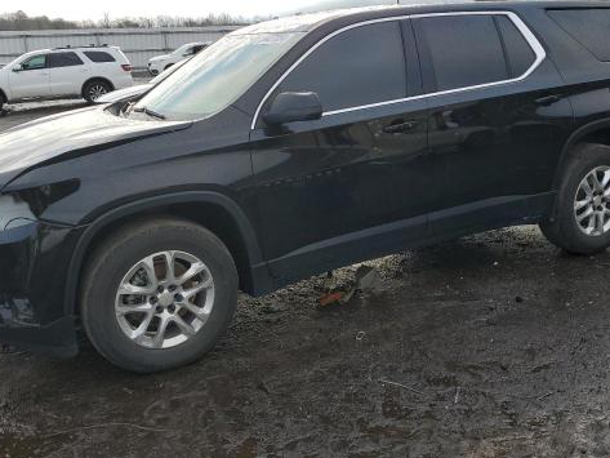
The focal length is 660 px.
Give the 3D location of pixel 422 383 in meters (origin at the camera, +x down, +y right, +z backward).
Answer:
(0.79, 0.60, -3.39)

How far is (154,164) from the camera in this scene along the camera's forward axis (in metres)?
3.34

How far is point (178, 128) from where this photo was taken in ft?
11.4

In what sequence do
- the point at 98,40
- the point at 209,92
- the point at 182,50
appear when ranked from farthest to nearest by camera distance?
the point at 98,40
the point at 182,50
the point at 209,92

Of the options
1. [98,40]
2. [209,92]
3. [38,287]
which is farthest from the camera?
[98,40]

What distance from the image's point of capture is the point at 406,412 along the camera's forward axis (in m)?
3.15

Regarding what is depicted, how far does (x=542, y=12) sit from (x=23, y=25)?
4702cm

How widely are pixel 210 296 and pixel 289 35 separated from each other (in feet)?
5.43

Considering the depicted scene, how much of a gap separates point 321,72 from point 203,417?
2.01 meters

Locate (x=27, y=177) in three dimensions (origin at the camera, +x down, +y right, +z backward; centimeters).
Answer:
(-25, -134, -317)

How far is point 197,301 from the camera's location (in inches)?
142

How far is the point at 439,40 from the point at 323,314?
1.92 m

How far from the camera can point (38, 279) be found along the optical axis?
3.17m

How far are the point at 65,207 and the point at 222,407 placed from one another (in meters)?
1.23

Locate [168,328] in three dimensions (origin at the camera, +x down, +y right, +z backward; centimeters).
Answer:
(53, -73, -355)

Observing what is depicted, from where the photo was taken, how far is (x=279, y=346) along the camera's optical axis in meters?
3.87

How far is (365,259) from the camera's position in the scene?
406 cm

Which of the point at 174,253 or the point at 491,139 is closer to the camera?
the point at 174,253

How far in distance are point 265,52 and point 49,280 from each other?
184 centimetres

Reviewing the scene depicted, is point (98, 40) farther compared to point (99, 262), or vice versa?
point (98, 40)

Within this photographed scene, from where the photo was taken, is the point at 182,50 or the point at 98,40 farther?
the point at 98,40

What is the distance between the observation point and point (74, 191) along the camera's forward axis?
3.17 meters

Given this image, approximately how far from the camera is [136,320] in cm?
348
